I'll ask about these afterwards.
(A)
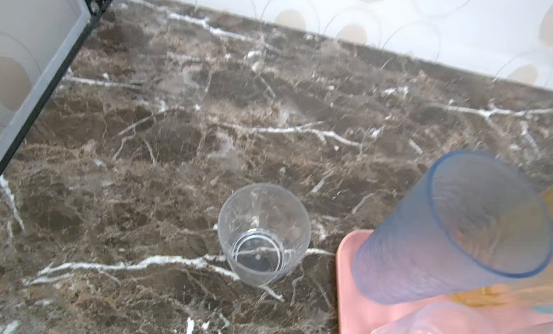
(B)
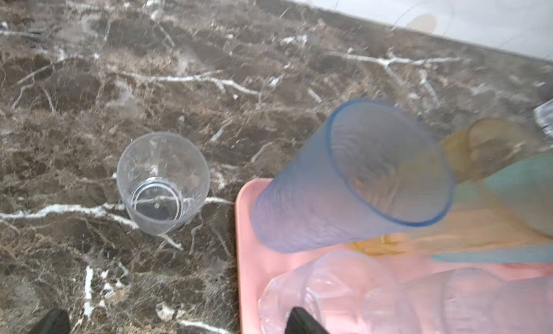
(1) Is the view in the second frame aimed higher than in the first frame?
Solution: No
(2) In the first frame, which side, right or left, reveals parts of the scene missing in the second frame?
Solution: Left
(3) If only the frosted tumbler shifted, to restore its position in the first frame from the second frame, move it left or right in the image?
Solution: Right
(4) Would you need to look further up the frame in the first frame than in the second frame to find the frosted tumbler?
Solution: No
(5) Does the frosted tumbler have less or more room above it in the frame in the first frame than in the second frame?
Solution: More
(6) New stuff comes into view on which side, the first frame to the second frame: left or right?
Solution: Right
